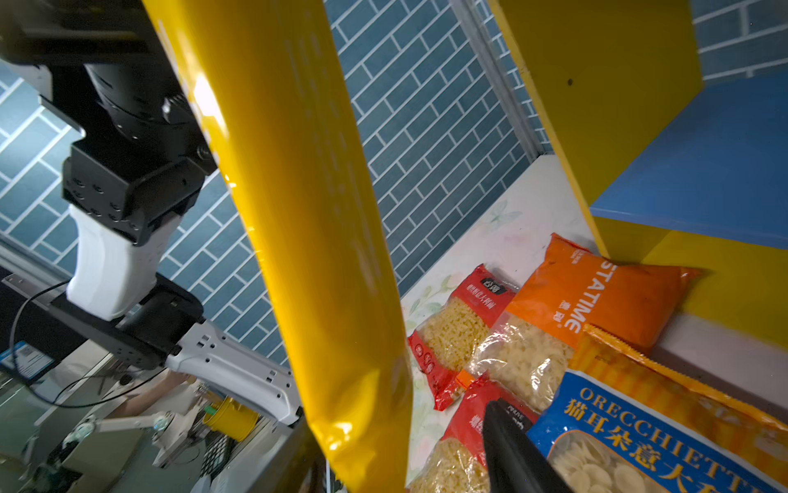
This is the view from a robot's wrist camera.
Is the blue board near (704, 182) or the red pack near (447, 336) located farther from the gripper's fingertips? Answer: The red pack
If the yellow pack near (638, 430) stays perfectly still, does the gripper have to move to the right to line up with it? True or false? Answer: True
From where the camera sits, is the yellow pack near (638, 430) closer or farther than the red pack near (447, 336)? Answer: Closer
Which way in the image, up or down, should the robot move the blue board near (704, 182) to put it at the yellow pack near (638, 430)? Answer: Down
